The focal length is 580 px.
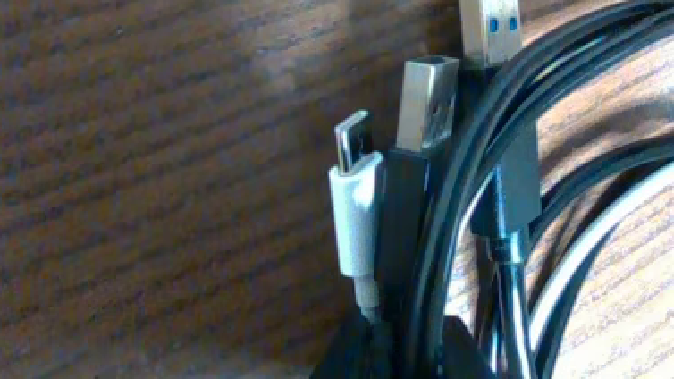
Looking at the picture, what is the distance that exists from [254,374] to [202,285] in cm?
1.8

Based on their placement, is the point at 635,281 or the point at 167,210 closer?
the point at 167,210

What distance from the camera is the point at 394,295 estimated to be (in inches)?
3.29

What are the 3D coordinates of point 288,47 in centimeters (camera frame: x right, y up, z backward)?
(-0.7, 2.0, -8.3)

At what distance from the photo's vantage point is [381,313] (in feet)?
0.28

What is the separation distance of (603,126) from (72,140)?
91 mm

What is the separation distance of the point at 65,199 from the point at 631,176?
102mm

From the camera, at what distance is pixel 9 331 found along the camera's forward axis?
0.263 ft

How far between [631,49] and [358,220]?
5.8 cm

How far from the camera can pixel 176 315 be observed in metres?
0.09

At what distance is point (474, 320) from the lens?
4.08 inches

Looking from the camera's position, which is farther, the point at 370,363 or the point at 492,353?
the point at 492,353

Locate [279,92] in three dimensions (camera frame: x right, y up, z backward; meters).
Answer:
(-0.008, 0.014, -0.085)

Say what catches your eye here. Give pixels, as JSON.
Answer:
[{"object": "black cable", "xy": [619, 54]}, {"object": "white cable", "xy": [347, 208]}]

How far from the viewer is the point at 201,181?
84 mm

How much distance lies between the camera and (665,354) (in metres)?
0.13

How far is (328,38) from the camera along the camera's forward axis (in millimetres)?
85
